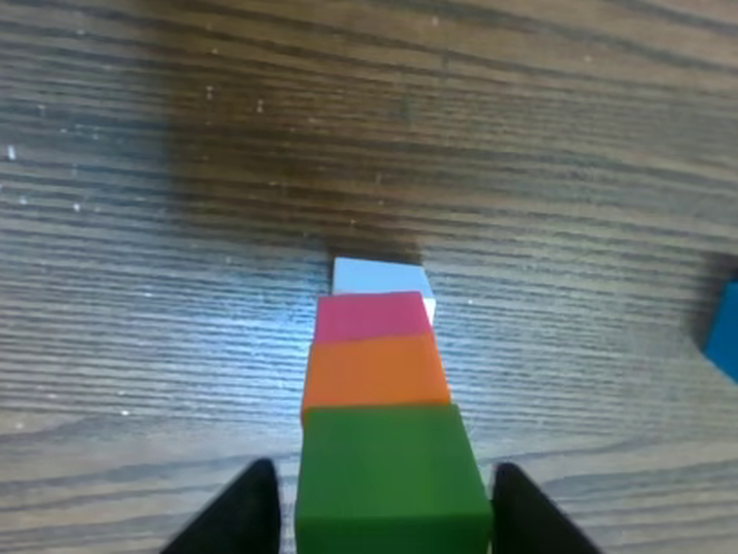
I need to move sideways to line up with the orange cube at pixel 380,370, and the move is 2mm to the left.
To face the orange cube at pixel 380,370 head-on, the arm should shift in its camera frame up.
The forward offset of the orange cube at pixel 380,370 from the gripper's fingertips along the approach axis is 18mm.
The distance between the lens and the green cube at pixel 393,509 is 78mm.
